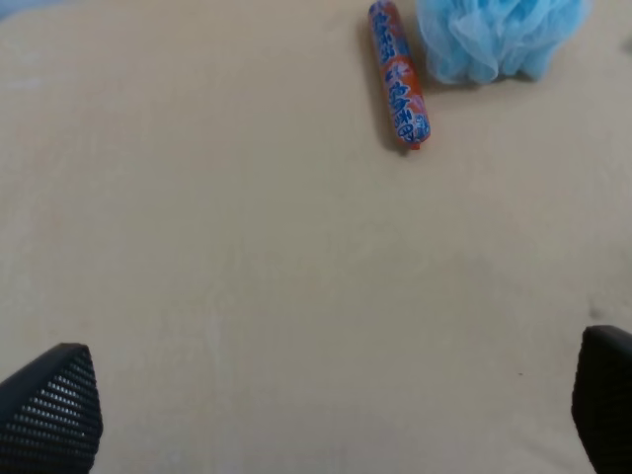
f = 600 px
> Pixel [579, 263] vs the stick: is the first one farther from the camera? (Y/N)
N.
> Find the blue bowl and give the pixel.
Not in view.
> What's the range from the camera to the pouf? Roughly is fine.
45 cm.
